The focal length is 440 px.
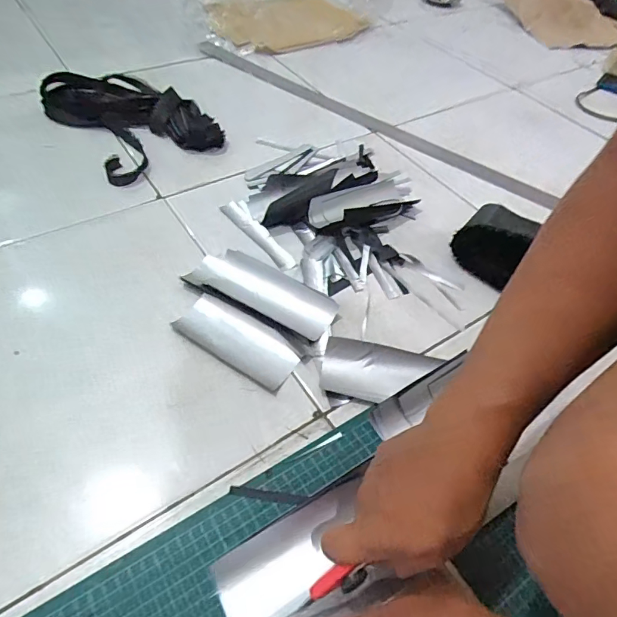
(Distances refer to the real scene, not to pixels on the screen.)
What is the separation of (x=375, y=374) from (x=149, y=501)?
0.244 m

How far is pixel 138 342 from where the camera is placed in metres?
0.473

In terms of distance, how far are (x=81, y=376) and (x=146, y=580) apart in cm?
20.4

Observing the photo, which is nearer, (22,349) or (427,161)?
(22,349)

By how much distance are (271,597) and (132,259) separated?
0.396 m

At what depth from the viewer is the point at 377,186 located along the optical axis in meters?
0.648

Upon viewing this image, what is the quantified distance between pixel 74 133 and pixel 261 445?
56.7 cm

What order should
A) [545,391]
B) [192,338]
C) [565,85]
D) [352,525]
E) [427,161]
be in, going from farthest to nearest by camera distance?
[565,85] > [427,161] > [192,338] > [352,525] > [545,391]

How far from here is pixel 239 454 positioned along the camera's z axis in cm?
41.2

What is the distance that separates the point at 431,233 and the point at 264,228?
0.236 metres

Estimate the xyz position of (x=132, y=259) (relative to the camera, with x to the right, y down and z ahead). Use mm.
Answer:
(-216, -61, 544)

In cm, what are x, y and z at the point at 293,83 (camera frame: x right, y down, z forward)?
(-3.0, -43.8, 86.2)

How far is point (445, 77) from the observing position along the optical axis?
40.29 inches

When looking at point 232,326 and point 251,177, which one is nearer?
point 232,326

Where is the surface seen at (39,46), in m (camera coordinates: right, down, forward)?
(-0.613, -0.598, 1.011)

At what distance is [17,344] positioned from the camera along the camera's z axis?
0.458m

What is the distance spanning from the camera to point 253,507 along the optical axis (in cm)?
37.8

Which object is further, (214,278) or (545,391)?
(214,278)

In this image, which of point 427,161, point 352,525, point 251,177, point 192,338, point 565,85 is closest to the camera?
point 352,525

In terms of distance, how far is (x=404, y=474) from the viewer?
0.962 feet

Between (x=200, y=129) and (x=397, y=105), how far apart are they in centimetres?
47.9

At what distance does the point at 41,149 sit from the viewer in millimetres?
662

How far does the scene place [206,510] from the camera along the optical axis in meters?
0.374
